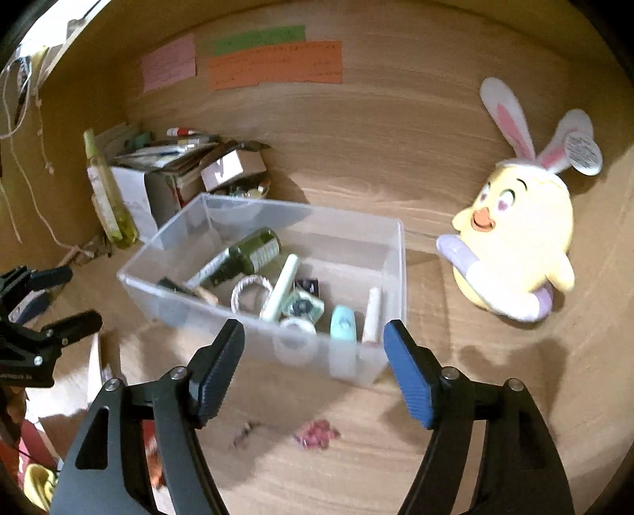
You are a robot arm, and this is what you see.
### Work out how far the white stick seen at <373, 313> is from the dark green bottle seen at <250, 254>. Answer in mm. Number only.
144

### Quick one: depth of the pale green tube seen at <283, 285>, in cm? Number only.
25.6

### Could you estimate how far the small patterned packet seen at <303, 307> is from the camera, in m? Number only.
0.231

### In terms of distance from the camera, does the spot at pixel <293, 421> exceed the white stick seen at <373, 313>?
No.

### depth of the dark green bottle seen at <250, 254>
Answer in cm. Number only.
26.3

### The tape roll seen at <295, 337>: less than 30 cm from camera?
Yes.

